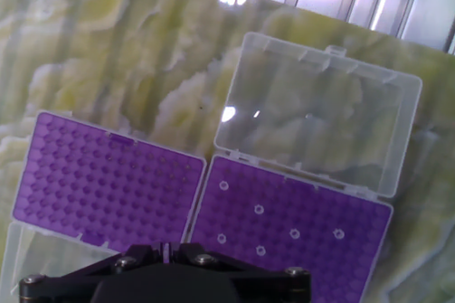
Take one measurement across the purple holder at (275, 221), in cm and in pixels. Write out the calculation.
Physical span ≈ 12.1 cm
Edges: (198, 208), (375, 261)
Span in the image = √((375 − 198)² + (261 − 208)²) = 185 px
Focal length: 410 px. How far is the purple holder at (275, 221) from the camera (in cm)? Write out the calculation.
Distance from the camera = focal length × physical span / span in the image = 410 × 12.1 / 185 = 26.8 cm
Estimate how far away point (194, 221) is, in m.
0.28
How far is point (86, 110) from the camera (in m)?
0.33
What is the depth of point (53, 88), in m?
0.33
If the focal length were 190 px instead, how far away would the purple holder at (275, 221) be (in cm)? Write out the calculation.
Distance from the camera = focal length × physical span / span in the image = 190 × 12.1 / 185 = 12.4 cm
